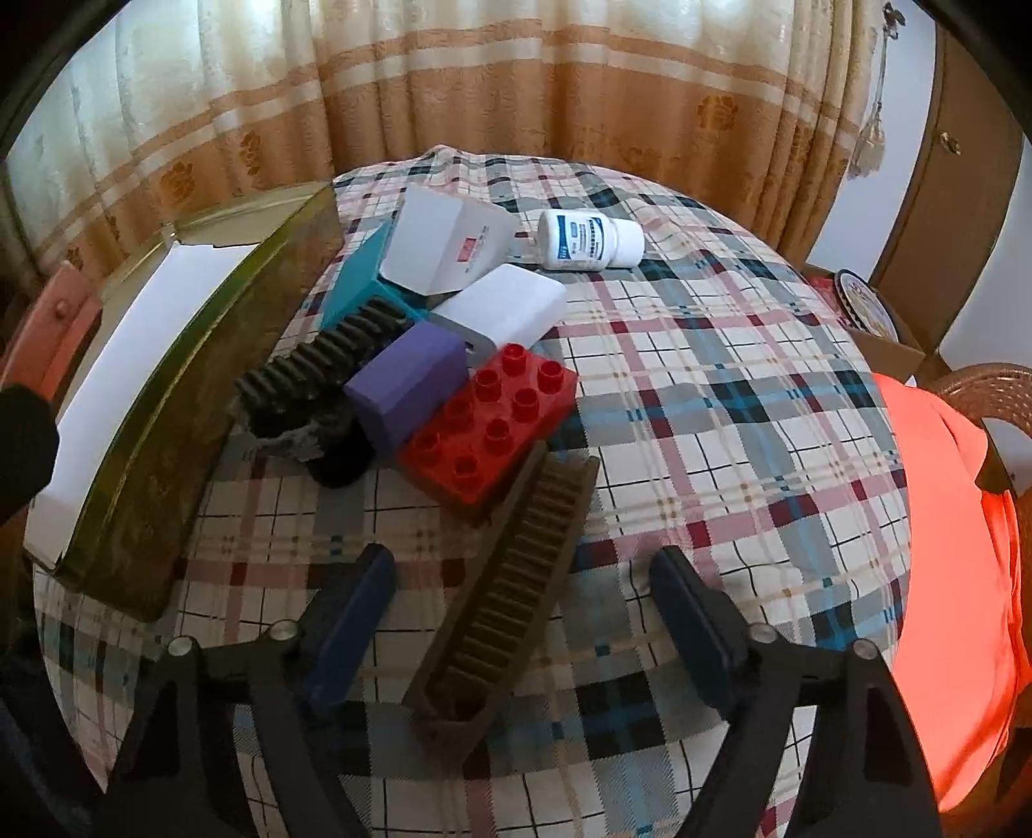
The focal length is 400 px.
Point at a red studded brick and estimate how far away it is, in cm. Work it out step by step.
Location: (497, 419)
Edge pixels: (456, 392), (524, 456)
Size in the image = √((524 - 456)² + (456 - 392)²) = 93 px
True size ≈ 3.1 cm
Depth = focal length × true size / size in the image = 400 × 3.1 / 93 = 13.3 cm
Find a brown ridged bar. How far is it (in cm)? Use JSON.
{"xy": [510, 594], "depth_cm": 10.3}
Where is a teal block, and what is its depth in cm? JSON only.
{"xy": [362, 278], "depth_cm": 14.5}
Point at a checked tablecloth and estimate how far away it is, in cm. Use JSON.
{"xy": [710, 413], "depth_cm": 14.7}
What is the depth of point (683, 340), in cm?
17.5
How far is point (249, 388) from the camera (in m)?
0.102
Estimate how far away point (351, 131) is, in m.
0.409
